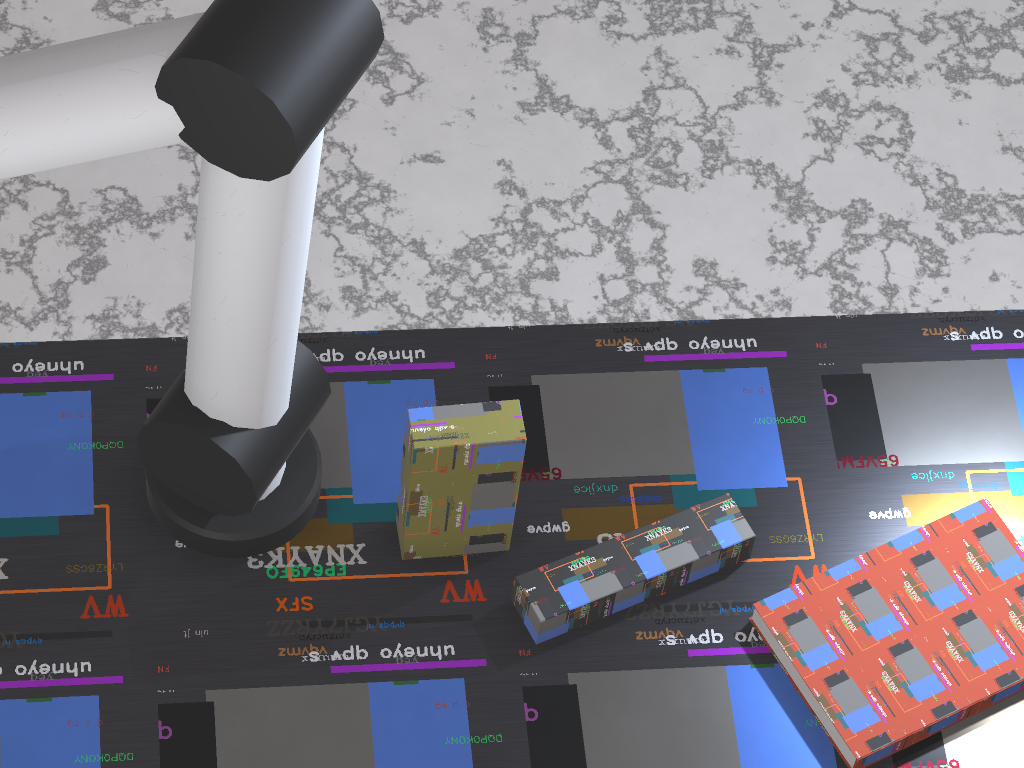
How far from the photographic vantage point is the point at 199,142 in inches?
81.03

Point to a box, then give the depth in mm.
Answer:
(460,478), 2400 mm

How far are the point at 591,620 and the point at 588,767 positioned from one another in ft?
0.430

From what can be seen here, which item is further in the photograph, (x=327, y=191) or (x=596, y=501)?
(x=327, y=191)

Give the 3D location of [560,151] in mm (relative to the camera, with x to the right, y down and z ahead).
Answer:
(58, -277, 3626)

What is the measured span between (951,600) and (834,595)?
9.7cm

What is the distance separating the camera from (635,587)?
96.84 inches

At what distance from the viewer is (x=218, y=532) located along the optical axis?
8.043 ft

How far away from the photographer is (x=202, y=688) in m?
2.411

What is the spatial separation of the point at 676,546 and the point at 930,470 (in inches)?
9.97

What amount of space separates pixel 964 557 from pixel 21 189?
143.4cm

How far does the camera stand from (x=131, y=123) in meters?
2.058

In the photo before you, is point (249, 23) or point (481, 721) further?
point (481, 721)

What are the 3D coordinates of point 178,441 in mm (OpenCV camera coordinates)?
(-261, 45, 2381)

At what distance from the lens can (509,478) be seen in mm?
2411

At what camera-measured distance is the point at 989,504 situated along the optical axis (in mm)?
2542

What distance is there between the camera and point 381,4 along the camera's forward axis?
373.2 cm
